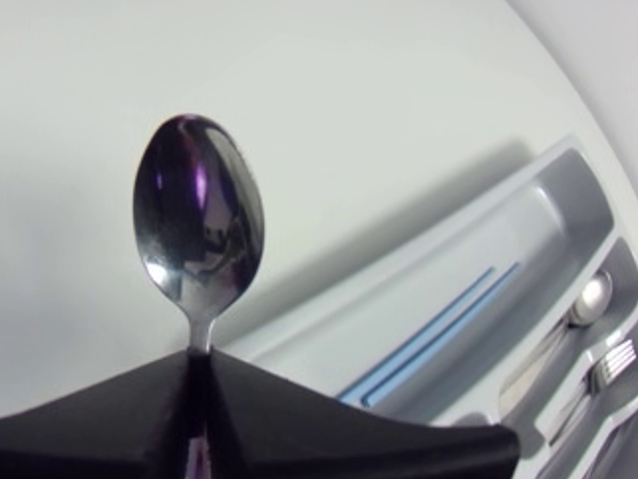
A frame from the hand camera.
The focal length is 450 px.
The distance from the camera to the grey plastic drawer organizer near (450,273) comes out to 11.8 inches.
Pixel (112,6) is at a depth of 10.7 inches.
Between pixel (40,82) and pixel (501,106), the one closer to the camera is pixel (40,82).
Checking pixel (16,142) against pixel (209,156), the farther from the camera turns out to be pixel (16,142).
A straight line from the grey plastic drawer organizer near (450,273) to pixel (112,6) would be 11.9 inches long.
The distance from the camera to pixel (46,197) comes out to 8.1 inches.
